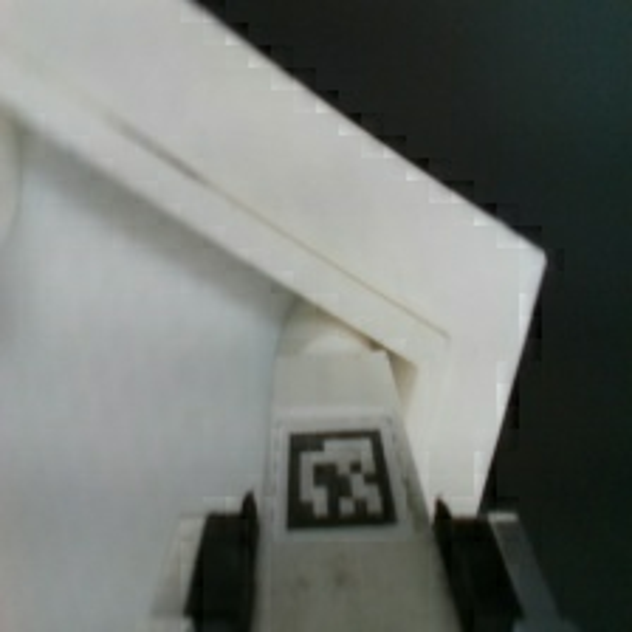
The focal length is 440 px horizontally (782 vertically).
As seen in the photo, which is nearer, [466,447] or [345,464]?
[345,464]

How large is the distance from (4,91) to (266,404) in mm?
87

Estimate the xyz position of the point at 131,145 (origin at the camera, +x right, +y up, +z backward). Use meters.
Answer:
(-0.048, 0.023, -0.112)

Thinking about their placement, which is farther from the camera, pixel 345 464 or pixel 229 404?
pixel 229 404

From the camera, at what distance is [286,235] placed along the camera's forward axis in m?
0.119

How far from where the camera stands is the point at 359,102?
0.141 metres

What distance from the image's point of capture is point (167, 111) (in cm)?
11.2

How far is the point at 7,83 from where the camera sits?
0.355 feet

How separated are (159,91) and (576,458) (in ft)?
0.518

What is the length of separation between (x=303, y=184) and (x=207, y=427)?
0.209ft

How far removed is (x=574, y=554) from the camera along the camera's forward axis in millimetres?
172

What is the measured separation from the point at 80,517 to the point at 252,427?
6.2 centimetres

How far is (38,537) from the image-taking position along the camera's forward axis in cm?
15.4

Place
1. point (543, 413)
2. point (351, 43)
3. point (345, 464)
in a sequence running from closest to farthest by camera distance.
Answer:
point (345, 464) → point (351, 43) → point (543, 413)

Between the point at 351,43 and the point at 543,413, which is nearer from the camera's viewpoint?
the point at 351,43

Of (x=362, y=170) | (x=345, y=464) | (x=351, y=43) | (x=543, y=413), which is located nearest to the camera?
(x=345, y=464)

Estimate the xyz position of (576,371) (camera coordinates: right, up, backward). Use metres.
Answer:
(0.092, -0.012, -0.160)

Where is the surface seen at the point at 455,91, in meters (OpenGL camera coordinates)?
(0.043, 0.039, -0.142)

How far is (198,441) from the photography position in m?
0.153

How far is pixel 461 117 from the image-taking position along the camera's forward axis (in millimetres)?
143

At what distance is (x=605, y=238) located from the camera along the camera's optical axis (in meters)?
0.153

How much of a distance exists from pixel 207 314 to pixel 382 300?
59 millimetres

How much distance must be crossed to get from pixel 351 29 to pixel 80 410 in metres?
0.112
